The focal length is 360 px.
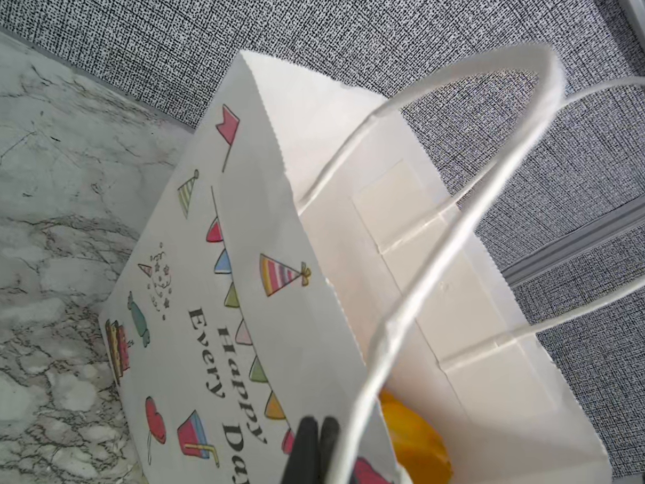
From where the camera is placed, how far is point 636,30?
466 millimetres

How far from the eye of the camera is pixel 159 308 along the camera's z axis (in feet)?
0.680

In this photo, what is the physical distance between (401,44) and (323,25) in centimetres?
10.9

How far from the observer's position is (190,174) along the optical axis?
17.1 cm

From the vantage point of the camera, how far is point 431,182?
0.689ft

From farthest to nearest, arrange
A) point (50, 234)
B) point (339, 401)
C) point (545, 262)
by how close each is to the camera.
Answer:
point (545, 262), point (50, 234), point (339, 401)

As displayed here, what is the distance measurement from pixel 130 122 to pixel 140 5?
0.124 m

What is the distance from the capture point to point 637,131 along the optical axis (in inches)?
24.31

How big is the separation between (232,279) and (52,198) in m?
0.276

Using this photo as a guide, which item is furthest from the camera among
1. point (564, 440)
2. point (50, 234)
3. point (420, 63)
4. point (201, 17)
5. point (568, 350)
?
point (568, 350)

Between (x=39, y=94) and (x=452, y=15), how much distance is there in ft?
1.592

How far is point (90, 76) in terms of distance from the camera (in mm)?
417

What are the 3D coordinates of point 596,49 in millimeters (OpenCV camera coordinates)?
(383, -253, 504)

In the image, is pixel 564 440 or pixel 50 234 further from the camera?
pixel 50 234

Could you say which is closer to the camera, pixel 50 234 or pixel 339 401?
pixel 339 401

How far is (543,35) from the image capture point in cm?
48.1

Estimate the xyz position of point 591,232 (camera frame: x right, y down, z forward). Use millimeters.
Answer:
(583, -21, 787)

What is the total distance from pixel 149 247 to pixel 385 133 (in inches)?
6.08

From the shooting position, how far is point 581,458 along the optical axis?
0.178 meters

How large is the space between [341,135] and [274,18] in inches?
12.06

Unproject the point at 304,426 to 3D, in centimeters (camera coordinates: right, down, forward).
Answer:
(-0.5, 4.2, 8.9)

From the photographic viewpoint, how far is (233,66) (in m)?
0.148

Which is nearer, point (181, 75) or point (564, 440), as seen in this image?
point (564, 440)
